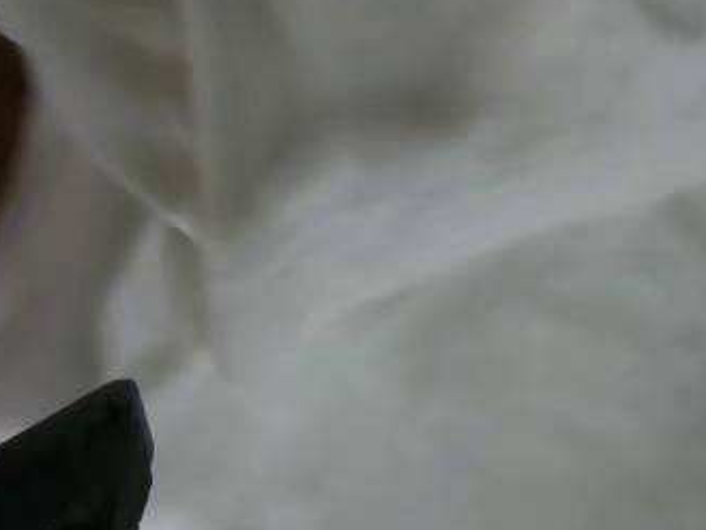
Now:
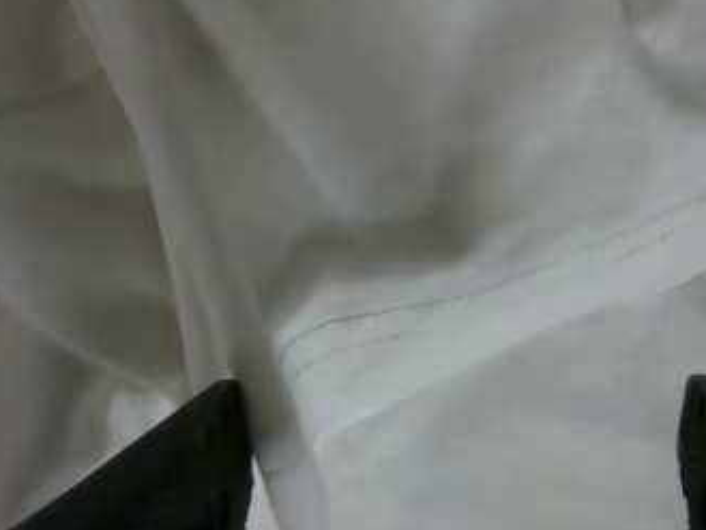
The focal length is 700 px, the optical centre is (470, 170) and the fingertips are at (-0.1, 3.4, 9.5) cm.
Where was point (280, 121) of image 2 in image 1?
[302, 11]
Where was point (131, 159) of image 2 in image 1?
[179, 35]
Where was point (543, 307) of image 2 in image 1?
[528, 206]
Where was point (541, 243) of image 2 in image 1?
[531, 146]
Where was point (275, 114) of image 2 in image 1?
[298, 5]
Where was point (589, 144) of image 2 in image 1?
[579, 56]
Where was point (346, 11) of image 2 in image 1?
out of view
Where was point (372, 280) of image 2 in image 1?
[370, 166]
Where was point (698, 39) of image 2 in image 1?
out of view
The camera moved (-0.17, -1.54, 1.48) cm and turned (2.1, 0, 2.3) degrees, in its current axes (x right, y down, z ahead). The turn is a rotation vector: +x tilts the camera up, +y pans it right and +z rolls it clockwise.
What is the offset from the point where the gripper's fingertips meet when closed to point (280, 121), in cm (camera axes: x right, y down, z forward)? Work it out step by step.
Match in image 1: (302, 11)
Lens distortion: small
Corrected for the turn = (302, 11) rotated by (-2.1, 0, -2.3) degrees = (298, 45)
Parallax in y = 45 - 121 = -76 px
Pixels from centre = 45 - 170 = -125 px
Depth = (focal length * move down - pixels from centre * move ahead) / parallax = (700 * (-1.54) - (-125) * 1.48) / (-76) = (-1078 - (-185)) / (-76) = -893 / (-76) = 11.8 cm
Right of the camera = (x - centre x) * depth / focal length = (280 - 470) * 11.8 / 700 = -3.2 cm
Down from the camera = (y - centre y) * depth / focal length = (121 - 170) * 11.8 / 700 = -0.8 cm
From the fingertips = (right, down, depth) - fingertips = (-3.2, -0.8, 11.8) - (-0.1, 3.4, 9.5) = (-3.1, -4.2, 2.3) cm
Would closing now pinch that exact spot? no
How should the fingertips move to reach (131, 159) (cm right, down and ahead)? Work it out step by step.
Match in image 1: (179, 35)
Lens distortion: small
Corrected for the turn = (179, 35) rotated by (-2.1, 0, -2.3) degrees = (176, 73)
Parallax in y = 73 - 159 = -86 px
Pixels from centre = 73 - 170 = -97 px
Depth = (focal length * move down - pixels from centre * move ahead) / parallax = (700 * (-1.54) - (-97) * 1.48) / (-86) = (-1078 - (-143.56)) / (-86) = -934.44 / (-86) = 10.9 cm
Right of the camera = (x - centre x) * depth / focal length = (131 - 470) * 10.9 / 700 = -5.3 cm
Down from the camera = (y - centre y) * depth / focal length = (159 - 170) * 10.9 / 700 = -0.2 cm
From the fingertips = (right, down, depth) - fingertips = (-5.3, -0.2, 10.9) - (-0.1, 3.4, 9.5) = (-5.2, -3.6, 1.4) cm
Would closing now pinch that exact spot? no
